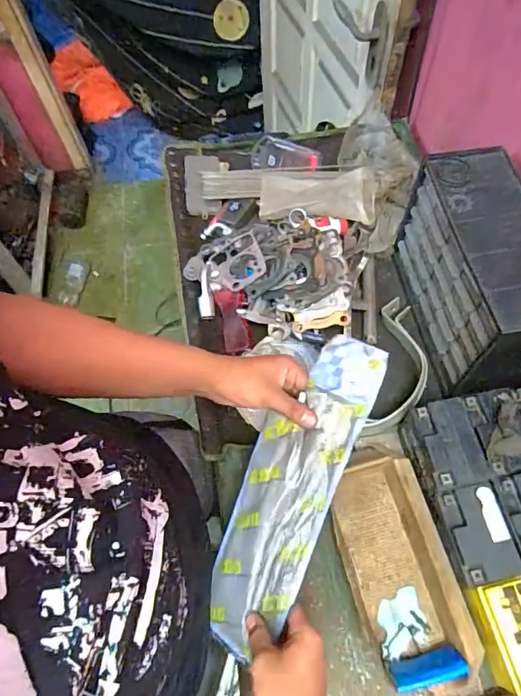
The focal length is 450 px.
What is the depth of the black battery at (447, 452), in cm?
62.7
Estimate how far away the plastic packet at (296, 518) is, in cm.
50.5
